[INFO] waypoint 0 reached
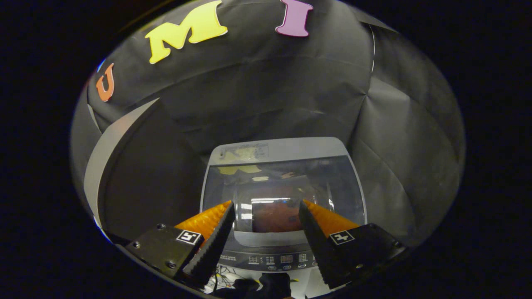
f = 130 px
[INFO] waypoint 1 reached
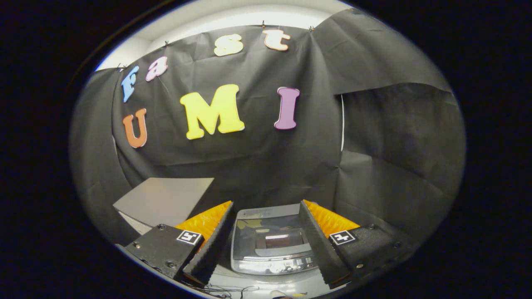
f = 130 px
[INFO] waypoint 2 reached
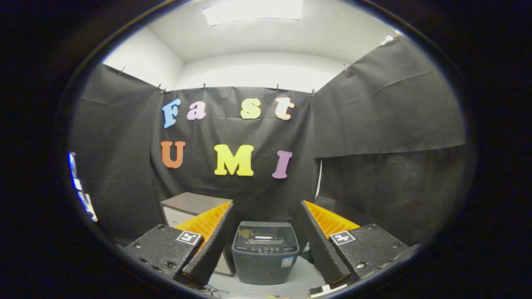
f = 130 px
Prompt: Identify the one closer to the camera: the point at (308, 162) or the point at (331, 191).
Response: The point at (331, 191)

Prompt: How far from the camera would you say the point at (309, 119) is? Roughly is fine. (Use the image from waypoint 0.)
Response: About 66cm

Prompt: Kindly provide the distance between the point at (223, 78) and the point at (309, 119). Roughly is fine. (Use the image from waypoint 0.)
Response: About 47cm

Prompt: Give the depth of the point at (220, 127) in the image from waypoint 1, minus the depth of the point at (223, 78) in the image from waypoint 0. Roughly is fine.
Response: 24cm

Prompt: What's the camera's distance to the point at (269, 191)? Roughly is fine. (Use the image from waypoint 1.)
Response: About 87cm

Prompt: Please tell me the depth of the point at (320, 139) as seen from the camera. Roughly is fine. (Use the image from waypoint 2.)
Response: About 110cm

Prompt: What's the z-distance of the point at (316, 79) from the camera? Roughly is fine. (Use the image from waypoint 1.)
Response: About 63cm

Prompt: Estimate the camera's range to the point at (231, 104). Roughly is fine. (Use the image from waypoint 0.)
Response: About 57cm

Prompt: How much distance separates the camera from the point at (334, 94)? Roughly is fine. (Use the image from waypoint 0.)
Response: About 50cm

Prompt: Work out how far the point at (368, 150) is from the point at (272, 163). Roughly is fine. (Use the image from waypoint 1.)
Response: About 58cm

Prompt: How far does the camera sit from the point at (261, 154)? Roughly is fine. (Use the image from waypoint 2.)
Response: About 114cm

